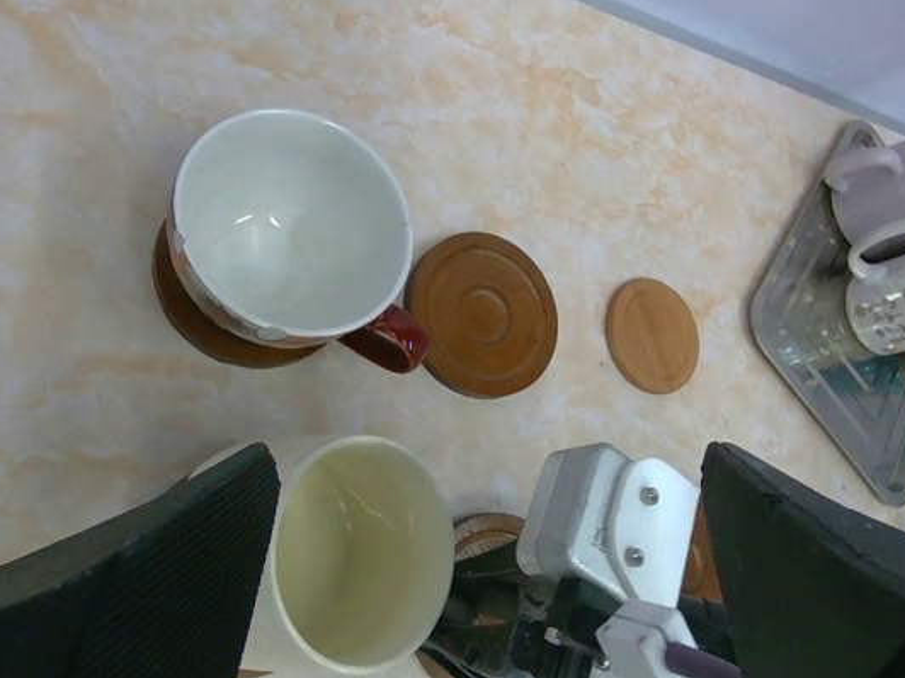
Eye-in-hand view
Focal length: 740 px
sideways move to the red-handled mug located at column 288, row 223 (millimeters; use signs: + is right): -111
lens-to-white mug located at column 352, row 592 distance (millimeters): 308
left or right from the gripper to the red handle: left
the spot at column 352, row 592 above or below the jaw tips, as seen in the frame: below
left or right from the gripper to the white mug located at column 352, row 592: left
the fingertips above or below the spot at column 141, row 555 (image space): above
